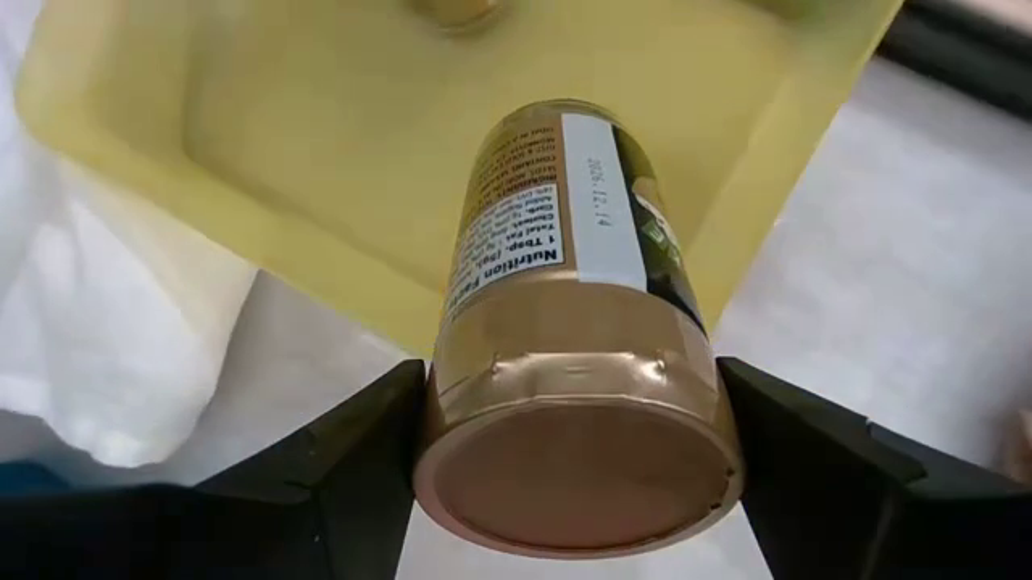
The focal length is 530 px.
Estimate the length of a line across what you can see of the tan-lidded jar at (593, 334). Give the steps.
True size ≈ 5.0 cm
Opposite edges: (444, 311), (712, 353)
Size in pixels = √((712 − 444)² + (353 − 311)²) = 271 px
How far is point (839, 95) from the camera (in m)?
0.158
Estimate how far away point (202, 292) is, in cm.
21.9
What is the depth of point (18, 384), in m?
0.221
